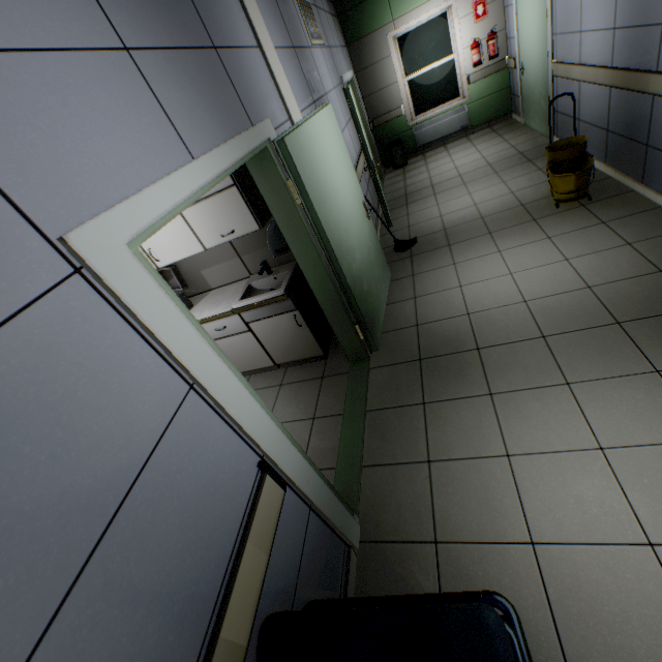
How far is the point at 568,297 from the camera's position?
2.91 metres

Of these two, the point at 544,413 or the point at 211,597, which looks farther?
the point at 544,413

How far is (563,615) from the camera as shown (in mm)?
1517

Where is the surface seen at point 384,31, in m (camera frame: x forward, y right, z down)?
(6.81, 1.10, -6.16)

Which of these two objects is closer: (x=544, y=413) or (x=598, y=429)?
(x=598, y=429)

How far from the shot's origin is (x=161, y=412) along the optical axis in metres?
1.03

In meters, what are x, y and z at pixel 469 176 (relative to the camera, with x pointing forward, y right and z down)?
(5.88, 2.45, -2.74)

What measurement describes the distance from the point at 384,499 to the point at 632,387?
177 centimetres

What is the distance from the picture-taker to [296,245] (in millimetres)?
2611

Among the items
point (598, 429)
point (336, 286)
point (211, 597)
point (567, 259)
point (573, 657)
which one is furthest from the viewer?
point (567, 259)

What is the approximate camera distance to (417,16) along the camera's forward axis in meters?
6.60

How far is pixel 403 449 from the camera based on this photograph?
2.45m

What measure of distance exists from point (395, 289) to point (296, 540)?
312cm

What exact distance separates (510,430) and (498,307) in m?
1.34

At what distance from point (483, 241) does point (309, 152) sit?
2592 mm

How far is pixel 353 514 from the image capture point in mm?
2139

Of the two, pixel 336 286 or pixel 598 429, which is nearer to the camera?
pixel 598 429

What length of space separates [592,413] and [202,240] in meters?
3.26

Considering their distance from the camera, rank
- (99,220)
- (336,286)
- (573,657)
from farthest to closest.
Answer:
(336,286)
(573,657)
(99,220)

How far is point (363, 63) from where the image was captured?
23.6ft

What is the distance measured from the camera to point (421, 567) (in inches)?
73.5

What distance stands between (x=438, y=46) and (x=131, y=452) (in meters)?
9.21

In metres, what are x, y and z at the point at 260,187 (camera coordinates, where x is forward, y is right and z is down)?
(2.36, -0.50, -1.02)
